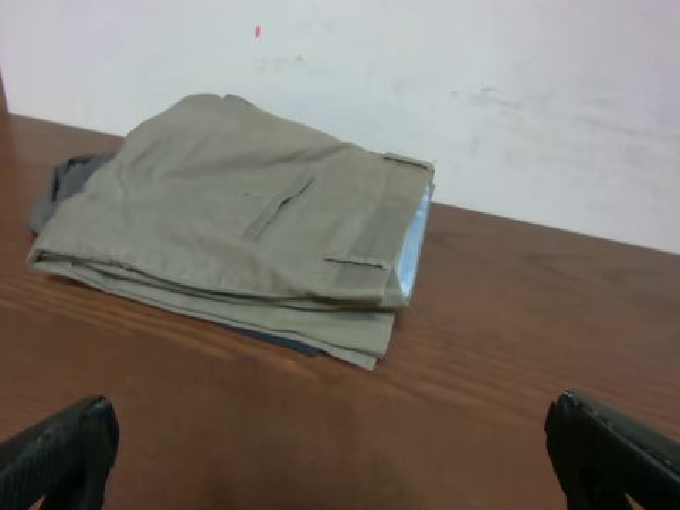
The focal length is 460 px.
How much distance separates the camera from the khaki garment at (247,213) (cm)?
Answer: 37.9 centimetres
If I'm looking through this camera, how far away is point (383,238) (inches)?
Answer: 14.8 inches
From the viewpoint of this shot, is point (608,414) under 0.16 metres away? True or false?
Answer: true
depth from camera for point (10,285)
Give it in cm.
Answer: 34.8 centimetres
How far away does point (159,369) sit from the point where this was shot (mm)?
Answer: 304 millimetres
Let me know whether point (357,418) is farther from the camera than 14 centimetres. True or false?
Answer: true
